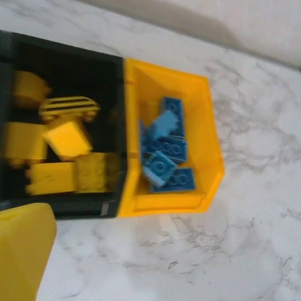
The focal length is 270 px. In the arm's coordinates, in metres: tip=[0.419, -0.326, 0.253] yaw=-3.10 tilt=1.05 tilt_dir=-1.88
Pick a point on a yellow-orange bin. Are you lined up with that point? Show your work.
Yellow-orange bin: pixel (171, 203)
Going straight down, the gripper lands at: (70, 245)
Error right in the image ≈ 0.100 m
Error up in the image ≈ 0.049 m
Image right, in the arm's axes = (cos(yaw), sin(yaw)) = (cos(-3.10), sin(-3.10)) = (-0.999, -0.042)
Image up, in the arm's axes = (-sin(yaw), cos(yaw)) = (0.042, -0.999)
Move = error right × image right + error up × image up = 0.100 × (-0.999, -0.042) + 0.049 × (0.042, -0.999) = (-0.098, -0.053) m
New position = tip + move = (0.419, -0.326) + (-0.098, -0.053) = (0.321, -0.379) m
Length of the move = √((-0.098)² + (-0.053)²) = 0.111 m
Lined up (within 0.02 m)? 0.111 ≥ 0.02, so no
